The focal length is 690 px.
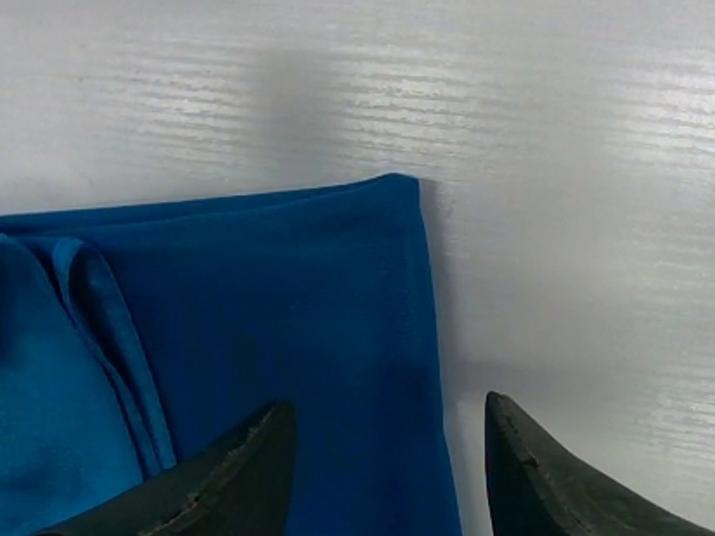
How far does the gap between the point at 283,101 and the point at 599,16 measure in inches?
3.30

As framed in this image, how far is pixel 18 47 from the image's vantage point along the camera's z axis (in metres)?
0.21

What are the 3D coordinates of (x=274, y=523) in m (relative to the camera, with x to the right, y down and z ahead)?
(-0.015, 0.047, 0.124)

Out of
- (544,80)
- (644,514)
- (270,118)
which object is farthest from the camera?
(270,118)

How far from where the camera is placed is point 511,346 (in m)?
0.18

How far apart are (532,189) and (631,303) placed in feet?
0.13

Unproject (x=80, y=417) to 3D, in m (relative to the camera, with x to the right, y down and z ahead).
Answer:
(-0.086, 0.047, 0.216)

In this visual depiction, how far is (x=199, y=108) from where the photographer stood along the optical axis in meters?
0.20

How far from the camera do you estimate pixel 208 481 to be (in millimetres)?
96

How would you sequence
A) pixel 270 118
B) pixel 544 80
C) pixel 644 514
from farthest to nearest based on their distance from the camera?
pixel 270 118, pixel 544 80, pixel 644 514

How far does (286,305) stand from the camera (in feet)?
0.64

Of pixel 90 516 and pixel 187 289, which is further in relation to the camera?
pixel 187 289

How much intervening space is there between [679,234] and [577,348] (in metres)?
0.04

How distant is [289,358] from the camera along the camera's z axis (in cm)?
19.8

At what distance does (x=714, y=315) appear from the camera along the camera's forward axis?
167 millimetres

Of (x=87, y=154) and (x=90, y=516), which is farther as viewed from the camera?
(x=87, y=154)

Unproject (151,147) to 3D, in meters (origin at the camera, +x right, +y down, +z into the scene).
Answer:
(-0.059, -0.034, 0.204)

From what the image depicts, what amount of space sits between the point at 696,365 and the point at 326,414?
4.02 inches

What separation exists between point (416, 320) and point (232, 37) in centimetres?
9.1

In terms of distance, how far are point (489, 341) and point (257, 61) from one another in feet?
0.32

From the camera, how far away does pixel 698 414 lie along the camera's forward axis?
0.562 feet

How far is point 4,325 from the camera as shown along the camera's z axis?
212 millimetres
